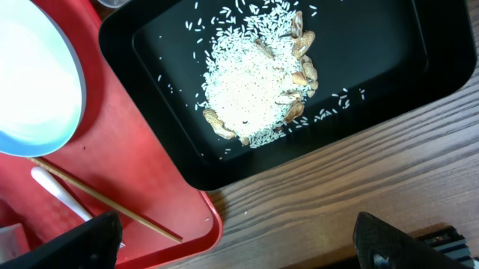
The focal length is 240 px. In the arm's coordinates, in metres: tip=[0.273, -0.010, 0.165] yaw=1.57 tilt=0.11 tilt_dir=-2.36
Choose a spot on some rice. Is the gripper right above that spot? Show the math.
Rice: pixel (251, 90)
Going straight down, the gripper lands at: (250, 112)
Error right in the picture: about 0.000 m
Error up in the picture: about 0.023 m
Picture right, in the arm's axes = (cos(yaw), sin(yaw)) = (cos(1.57), sin(1.57)) = (0.001, 1.000)
Picture up, in the arm's axes = (-sin(yaw), cos(yaw)) = (-1.000, 0.001)
Move = error right * picture right + error up * picture up = 0.000 * (0.001, 1.000) + 0.023 * (-1.000, 0.001) = (-0.023, 0.000) m
Goal = tip + move = (0.273, -0.010) + (-0.023, 0.000) = (0.250, -0.010) m
Length of the move = sqrt((-0.023)^2 + 0.000^2) = 0.023 m
Lined up (within 0.02 m)? 0.023 >= 0.02, so no
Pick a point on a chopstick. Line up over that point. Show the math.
Chopstick: pixel (105, 202)
Going straight down, the gripper lands at: (250, 112)
Error right in the picture: about -0.189 m
Error up in the picture: about -0.129 m
Picture right, in the arm's axes = (cos(yaw), sin(yaw)) = (cos(1.57), sin(1.57)) = (0.001, 1.000)
Picture up, in the arm's axes = (-sin(yaw), cos(yaw)) = (-1.000, 0.001)
Move = error right * picture right + error up * picture up = -0.189 * (0.001, 1.000) + (-0.129) * (-1.000, 0.001) = (0.129, -0.189) m
Goal = tip + move = (0.273, -0.010) + (0.129, -0.189) = (0.402, -0.199) m
Length of the move = sqrt(0.129^2 + (-0.189)^2) = 0.229 m
Already lined up (within 0.02 m)? 0.229 >= 0.02, so no
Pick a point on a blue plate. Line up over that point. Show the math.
Blue plate: pixel (30, 83)
Going straight down, the gripper lands at: (250, 112)
Error right in the picture: about -0.245 m
Error up in the picture: about 0.026 m
Picture right, in the arm's axes = (cos(yaw), sin(yaw)) = (cos(1.57), sin(1.57)) = (0.001, 1.000)
Picture up, in the arm's axes = (-sin(yaw), cos(yaw)) = (-1.000, 0.001)
Move = error right * picture right + error up * picture up = -0.245 * (0.001, 1.000) + 0.026 * (-1.000, 0.001) = (-0.026, -0.245) m
Goal = tip + move = (0.273, -0.010) + (-0.026, -0.245) = (0.247, -0.255) m
Length of the move = sqrt((-0.026)^2 + (-0.245)^2) = 0.246 m
Already lined up (within 0.02 m)? 0.246 >= 0.02, so no
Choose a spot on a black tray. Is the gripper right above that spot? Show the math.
Black tray: pixel (419, 68)
Going straight down, the gripper lands at: (250, 112)
Error right in the picture: about 0.156 m
Error up in the picture: about 0.046 m
Picture right, in the arm's axes = (cos(yaw), sin(yaw)) = (cos(1.57), sin(1.57)) = (0.001, 1.000)
Picture up, in the arm's axes = (-sin(yaw), cos(yaw)) = (-1.000, 0.001)
Move = error right * picture right + error up * picture up = 0.156 * (0.001, 1.000) + 0.046 * (-1.000, 0.001) = (-0.046, 0.156) m
Goal = tip + move = (0.273, -0.010) + (-0.046, 0.156) = (0.227, 0.146) m
Length of the move = sqrt((-0.046)^2 + 0.156^2) = 0.163 m
Lined up (within 0.02 m)? 0.163 >= 0.02, so no
